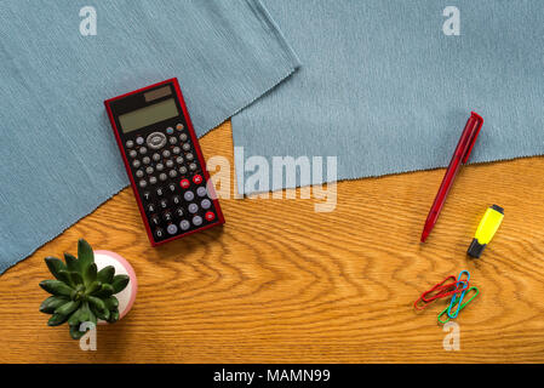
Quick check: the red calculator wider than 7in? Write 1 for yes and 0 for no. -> 0
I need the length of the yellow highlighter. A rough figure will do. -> 2in.
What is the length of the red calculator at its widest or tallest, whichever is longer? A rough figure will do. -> 6in.
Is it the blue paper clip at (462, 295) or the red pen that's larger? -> The red pen.
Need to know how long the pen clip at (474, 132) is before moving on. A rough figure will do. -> 2in.
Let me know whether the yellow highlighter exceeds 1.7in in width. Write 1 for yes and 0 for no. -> 0
